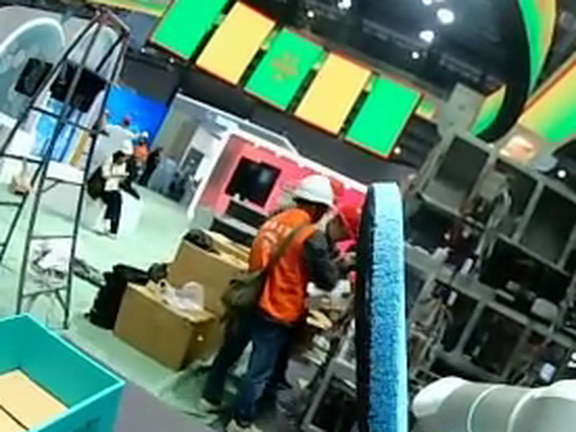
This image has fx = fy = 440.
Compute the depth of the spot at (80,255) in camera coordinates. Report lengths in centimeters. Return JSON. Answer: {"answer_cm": 406.8}
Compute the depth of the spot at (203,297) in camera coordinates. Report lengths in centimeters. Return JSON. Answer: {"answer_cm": 317.3}
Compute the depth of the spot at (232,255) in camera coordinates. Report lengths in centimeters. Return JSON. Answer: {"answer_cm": 344.5}
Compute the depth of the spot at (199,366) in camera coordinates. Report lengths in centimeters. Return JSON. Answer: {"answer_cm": 312.1}
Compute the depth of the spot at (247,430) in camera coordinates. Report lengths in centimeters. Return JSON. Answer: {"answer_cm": 246.9}
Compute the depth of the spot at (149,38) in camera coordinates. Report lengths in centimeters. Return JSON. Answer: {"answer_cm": 770.0}
